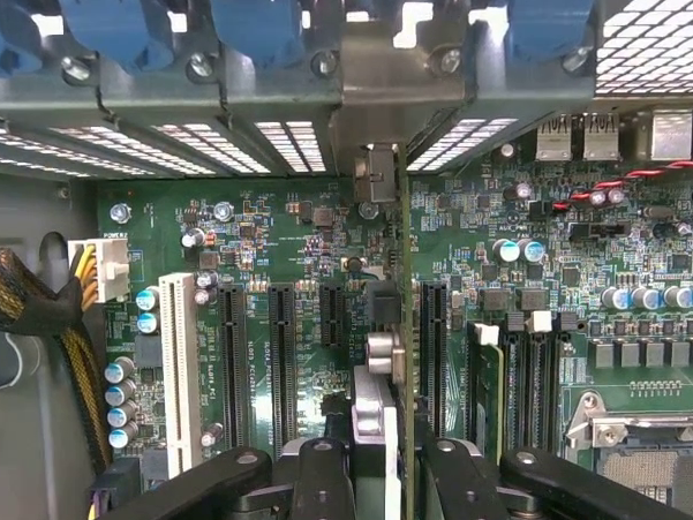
Between the spot at pixel [490, 447] and the spot at pixel [653, 268], how far is it? Give it in inches.
=> I'd say 4.0 inches.
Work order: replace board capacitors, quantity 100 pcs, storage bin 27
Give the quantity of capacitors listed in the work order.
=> 100 pcs
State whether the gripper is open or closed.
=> Closed on a card
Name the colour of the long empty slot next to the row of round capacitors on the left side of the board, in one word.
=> White
What is the distance between the camera and the motherboard at [269, 243]? Give it in inches.
=> That's 7.3 inches.
Camera-to-spot at pixel [167, 352] range? Give it in inches.
=> It's about 6.9 inches away.
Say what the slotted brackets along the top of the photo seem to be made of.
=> Metal
Checking: how far is the spot at pixel [167, 352] from the motherboard at [269, 243]? Give it in inches.
=> Looks like 2.3 inches.
